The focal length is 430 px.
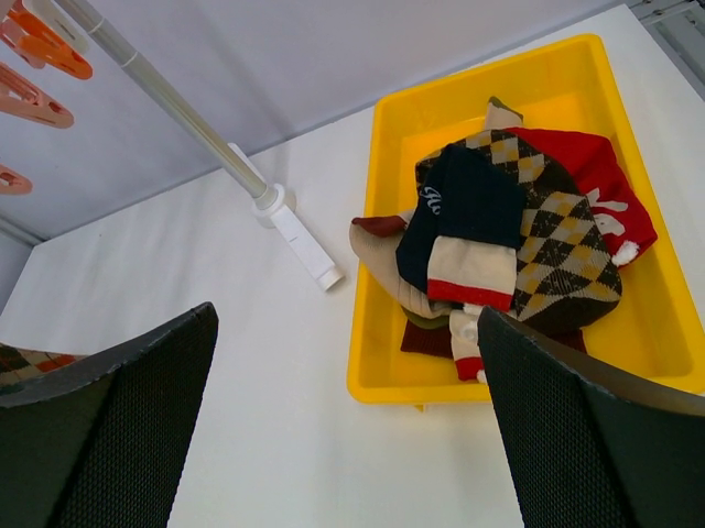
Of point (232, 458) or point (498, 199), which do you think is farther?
point (232, 458)

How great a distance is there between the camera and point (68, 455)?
0.240 ft

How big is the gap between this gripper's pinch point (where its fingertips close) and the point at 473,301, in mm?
226

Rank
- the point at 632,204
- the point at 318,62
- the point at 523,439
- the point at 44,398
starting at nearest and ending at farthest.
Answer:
1. the point at 44,398
2. the point at 523,439
3. the point at 632,204
4. the point at 318,62

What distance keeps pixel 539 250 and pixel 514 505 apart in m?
0.195

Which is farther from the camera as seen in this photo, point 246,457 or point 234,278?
point 234,278

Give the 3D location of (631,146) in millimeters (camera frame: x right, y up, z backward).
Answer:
(228, 96, -351)

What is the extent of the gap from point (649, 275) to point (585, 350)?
73 millimetres

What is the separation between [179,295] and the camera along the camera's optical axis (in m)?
0.597

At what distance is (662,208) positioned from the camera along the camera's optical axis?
37.7 centimetres

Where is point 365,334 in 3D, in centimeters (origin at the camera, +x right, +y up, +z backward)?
(0.9, -6.2, -37.4)

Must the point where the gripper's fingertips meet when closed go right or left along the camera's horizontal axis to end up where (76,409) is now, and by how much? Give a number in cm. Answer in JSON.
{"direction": "left", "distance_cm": 4.6}

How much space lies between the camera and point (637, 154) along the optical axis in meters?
0.346

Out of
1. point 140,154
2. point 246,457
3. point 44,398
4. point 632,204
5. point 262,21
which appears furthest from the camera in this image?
point 140,154

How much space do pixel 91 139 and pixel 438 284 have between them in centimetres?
64.2

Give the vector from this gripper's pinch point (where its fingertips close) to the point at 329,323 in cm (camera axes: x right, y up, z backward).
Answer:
(-2.3, -4.7, -31.5)

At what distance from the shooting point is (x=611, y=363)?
0.330 metres

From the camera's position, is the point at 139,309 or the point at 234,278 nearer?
the point at 234,278

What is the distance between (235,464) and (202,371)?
340 mm

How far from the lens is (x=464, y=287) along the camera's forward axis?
1.156 feet

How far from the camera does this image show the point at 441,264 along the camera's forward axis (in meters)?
0.354

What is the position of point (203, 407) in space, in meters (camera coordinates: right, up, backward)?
(-0.168, -0.160, -0.478)

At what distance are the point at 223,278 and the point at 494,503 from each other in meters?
0.412

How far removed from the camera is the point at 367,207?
444mm

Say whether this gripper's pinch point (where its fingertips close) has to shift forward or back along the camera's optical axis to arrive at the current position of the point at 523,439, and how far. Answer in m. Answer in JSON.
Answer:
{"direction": "back", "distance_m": 0.038}

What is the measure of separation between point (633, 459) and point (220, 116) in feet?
2.313

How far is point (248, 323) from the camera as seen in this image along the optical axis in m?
0.514
